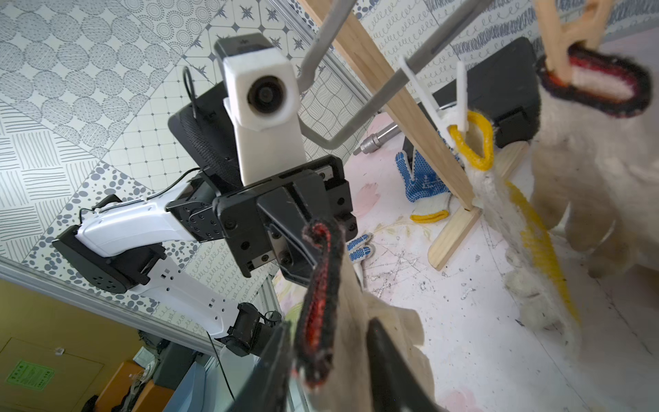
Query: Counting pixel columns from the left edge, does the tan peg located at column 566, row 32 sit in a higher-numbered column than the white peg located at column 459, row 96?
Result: yes
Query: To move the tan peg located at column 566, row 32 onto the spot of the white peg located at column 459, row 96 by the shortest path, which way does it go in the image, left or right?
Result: left
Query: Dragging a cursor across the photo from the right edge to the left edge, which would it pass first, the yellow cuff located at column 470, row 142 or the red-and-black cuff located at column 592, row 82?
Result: the red-and-black cuff
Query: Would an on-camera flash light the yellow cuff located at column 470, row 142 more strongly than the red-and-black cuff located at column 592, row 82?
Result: no
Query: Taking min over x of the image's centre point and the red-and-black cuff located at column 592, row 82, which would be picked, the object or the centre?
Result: the centre
